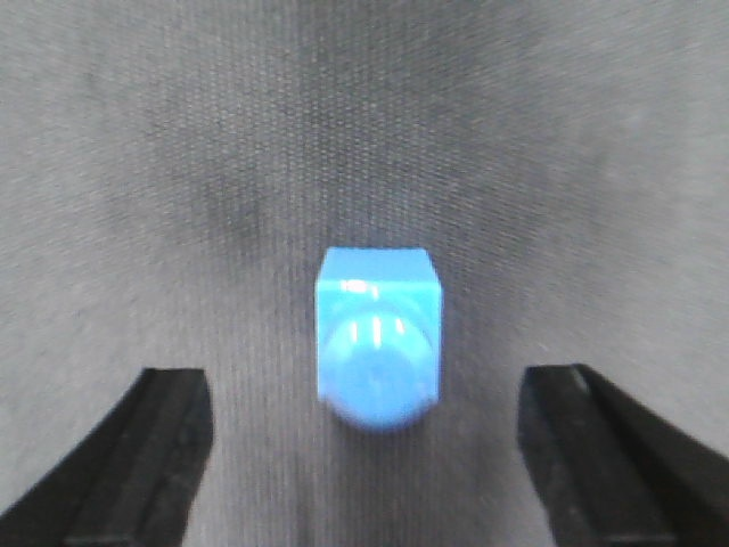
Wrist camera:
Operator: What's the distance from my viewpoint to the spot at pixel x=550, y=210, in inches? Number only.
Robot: 6.9
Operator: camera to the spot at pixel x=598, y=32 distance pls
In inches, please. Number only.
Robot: 6.5
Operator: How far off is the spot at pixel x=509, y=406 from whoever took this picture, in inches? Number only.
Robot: 7.5
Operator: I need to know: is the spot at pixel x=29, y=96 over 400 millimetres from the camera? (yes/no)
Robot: no
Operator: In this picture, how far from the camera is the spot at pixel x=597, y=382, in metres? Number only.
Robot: 0.098
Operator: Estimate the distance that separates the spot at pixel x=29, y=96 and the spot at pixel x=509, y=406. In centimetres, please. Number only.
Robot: 18.1
